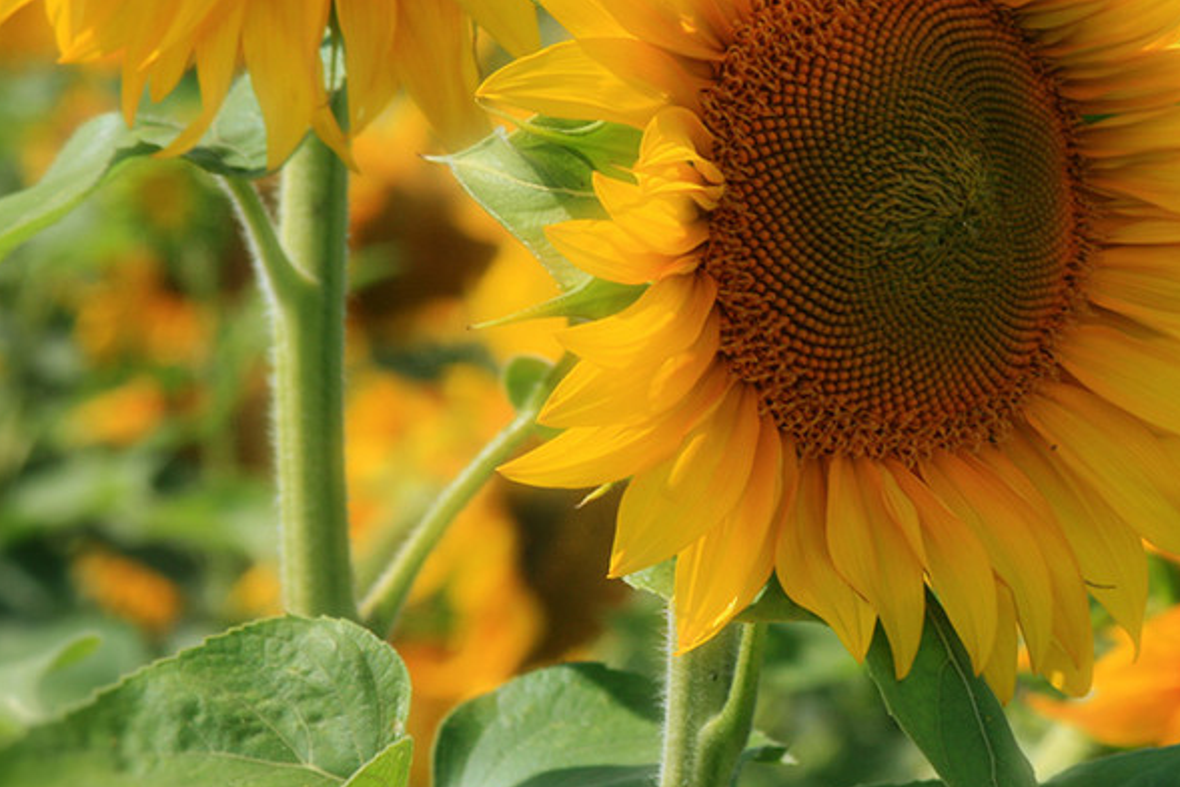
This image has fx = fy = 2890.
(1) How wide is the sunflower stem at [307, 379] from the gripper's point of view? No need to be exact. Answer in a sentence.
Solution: The real-world width of the sunflower stem at [307, 379] is close to 15 millimetres.
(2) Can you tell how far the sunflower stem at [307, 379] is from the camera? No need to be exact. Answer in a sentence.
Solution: The distance from the camera to the sunflower stem at [307, 379] is 614 millimetres.
